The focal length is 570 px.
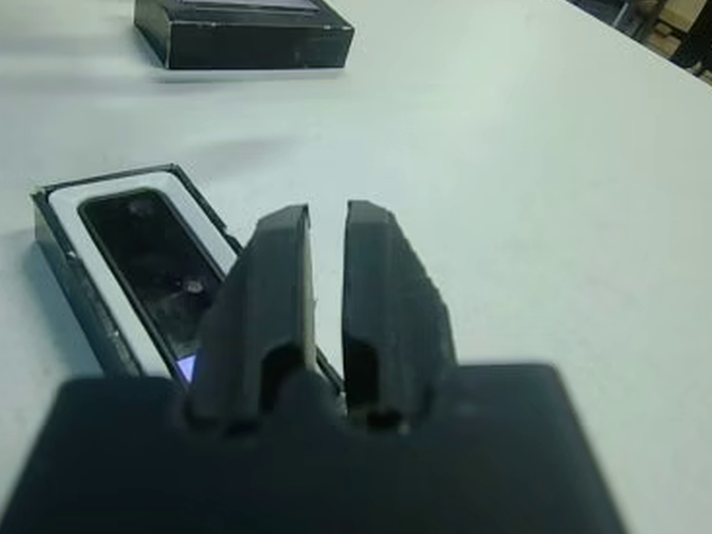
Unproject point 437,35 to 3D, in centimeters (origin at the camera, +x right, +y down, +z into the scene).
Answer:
(6.4, -18.1, 44.6)

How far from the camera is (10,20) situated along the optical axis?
279 millimetres

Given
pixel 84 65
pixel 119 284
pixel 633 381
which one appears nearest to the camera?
pixel 119 284

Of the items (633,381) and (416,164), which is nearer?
(633,381)

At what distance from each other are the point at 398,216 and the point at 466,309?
56 millimetres

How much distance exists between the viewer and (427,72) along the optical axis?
0.390 metres

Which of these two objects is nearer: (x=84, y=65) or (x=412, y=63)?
(x=84, y=65)

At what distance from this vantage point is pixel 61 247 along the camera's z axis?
0.163 meters

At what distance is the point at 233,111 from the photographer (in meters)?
0.282

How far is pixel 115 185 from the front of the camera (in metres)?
0.184

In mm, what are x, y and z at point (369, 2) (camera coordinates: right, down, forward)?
(11, -214, 458)

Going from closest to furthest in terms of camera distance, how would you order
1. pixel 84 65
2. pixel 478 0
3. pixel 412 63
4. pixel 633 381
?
pixel 633 381
pixel 84 65
pixel 412 63
pixel 478 0

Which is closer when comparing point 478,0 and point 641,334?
point 641,334

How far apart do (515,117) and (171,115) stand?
0.224 metres

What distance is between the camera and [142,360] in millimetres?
145

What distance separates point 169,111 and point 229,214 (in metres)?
0.076

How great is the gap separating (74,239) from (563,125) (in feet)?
1.082

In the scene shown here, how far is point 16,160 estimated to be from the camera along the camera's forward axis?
0.687ft

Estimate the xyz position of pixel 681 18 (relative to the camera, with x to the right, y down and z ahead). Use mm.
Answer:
(1588, -1213, 2837)

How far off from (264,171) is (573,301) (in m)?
0.146

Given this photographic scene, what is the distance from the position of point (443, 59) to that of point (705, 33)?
8.746 feet

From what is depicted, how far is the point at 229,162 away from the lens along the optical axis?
0.820 ft

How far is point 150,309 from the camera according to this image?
0.511 ft
